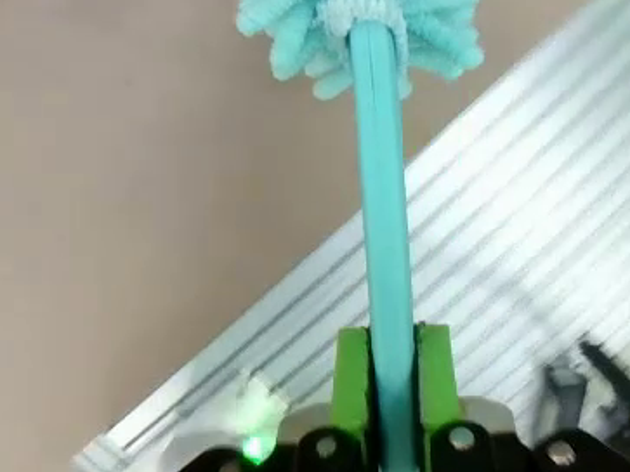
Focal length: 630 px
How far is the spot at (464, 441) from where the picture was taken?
10.5 cm
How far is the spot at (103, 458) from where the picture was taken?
69.1 cm
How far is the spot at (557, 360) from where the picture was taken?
71.3 cm
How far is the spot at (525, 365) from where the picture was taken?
70.9 cm
